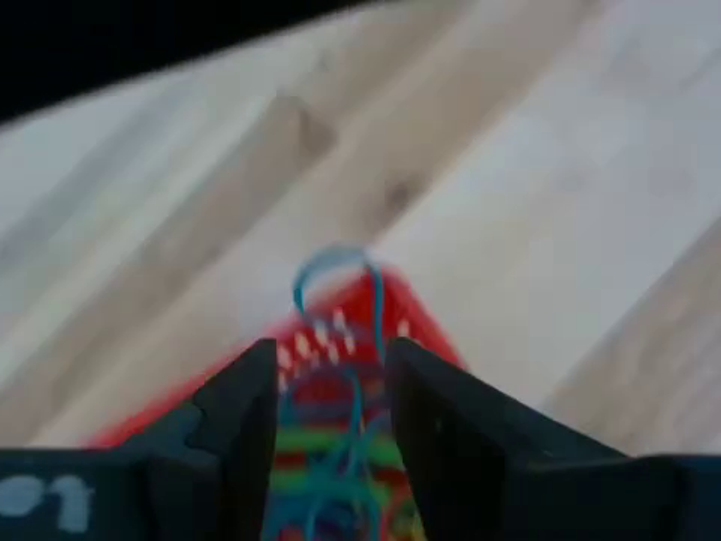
jaw tips to the red bin @ (335, 338) forward along the gripper's axis = 3.0 inches
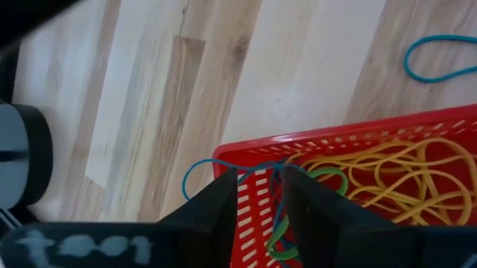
jaw tips to the red bin @ (358, 185) forward along the gripper's axis = 1.2 inches
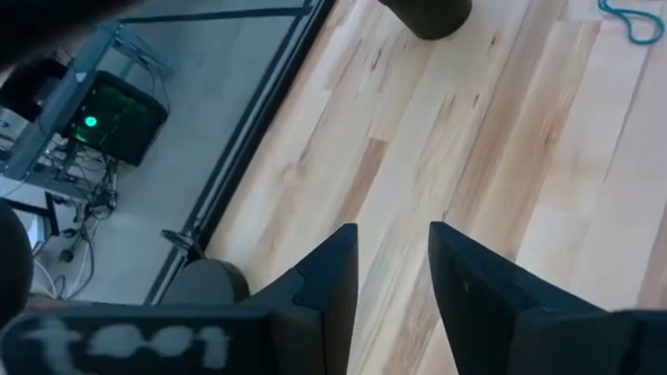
jaw tips to the plant pot @ (430, 1) forward along the gripper's axis = 13.7 inches
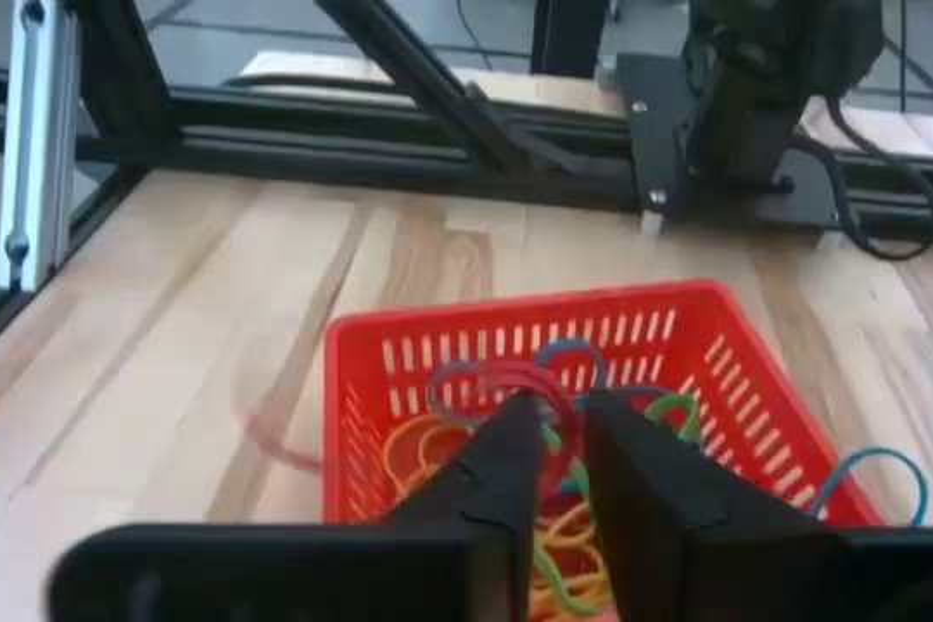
jaw tips to the red basket @ (766, 424) forward along the gripper's axis = 2.9 inches
